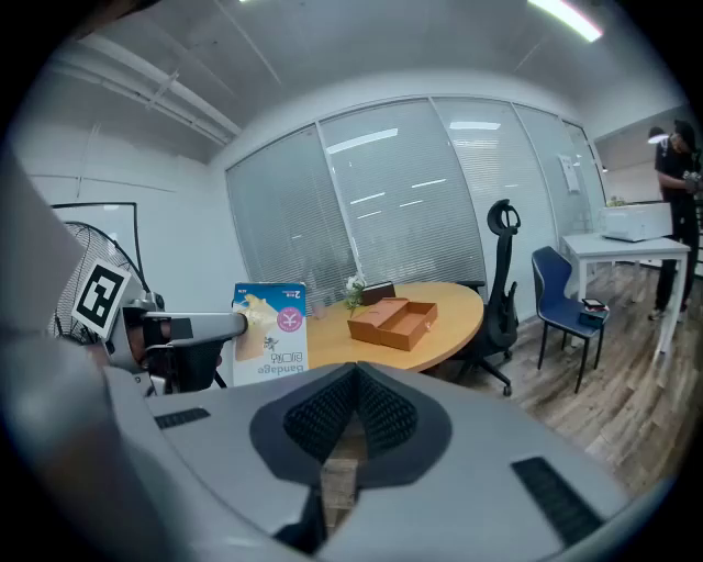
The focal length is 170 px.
Which sits closer to the camera, the bandage box at (271, 332) or the point at (320, 330), in this frame? Answer in a sentence. Answer: Checking the bandage box at (271, 332) against the point at (320, 330), the one with less depth is the bandage box at (271, 332).
What distance separates the point at (215, 167) from the camera? I need it in cm. Answer in a sentence. Answer: The scene depth at the point at (215, 167) is 129 cm.
Straight-line distance, the bandage box at (271, 332) to the point at (319, 138)? I need it in cm. Answer in a sentence. Answer: The real-world distance between the bandage box at (271, 332) and the point at (319, 138) is approximately 173 cm.
